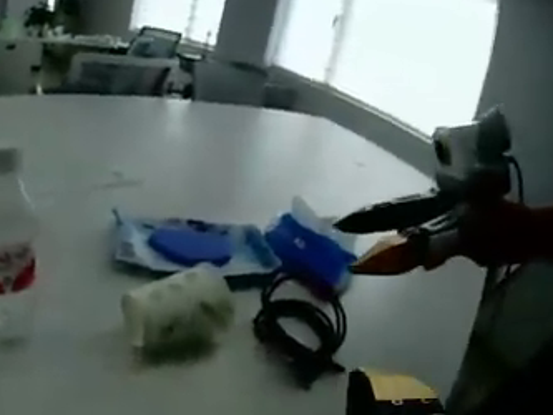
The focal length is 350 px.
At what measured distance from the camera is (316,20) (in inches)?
107.14

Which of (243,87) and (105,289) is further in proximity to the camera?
(243,87)

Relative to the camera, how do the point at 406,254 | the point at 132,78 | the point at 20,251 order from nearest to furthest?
1. the point at 20,251
2. the point at 406,254
3. the point at 132,78

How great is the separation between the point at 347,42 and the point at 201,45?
177.9cm

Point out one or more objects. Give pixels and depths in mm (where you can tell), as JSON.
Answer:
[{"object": "paper cup", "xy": [176, 306], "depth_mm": 283}, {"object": "black coiled cable", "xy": [301, 324]}, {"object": "clear water bottle", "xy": [2, 259]}, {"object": "blue tissue pack", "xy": [313, 253], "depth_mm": 502}]

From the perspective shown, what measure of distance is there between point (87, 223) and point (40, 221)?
0.063 metres

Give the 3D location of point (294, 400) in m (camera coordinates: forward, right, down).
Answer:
(0.302, 0.029, 0.180)

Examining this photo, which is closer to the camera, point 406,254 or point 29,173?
point 406,254

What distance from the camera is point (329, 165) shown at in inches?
37.73

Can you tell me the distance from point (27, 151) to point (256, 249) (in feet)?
1.465

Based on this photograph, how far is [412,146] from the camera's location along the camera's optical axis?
2.319 meters

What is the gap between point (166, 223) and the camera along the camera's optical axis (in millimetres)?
449

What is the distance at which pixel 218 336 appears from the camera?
0.337 metres

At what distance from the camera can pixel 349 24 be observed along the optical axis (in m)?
2.525

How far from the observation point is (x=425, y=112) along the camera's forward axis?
227.9 centimetres

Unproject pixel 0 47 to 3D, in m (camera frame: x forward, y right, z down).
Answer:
(2.152, -2.282, -1.474)

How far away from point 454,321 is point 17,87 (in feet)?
11.426

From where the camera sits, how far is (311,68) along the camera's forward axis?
9.381ft
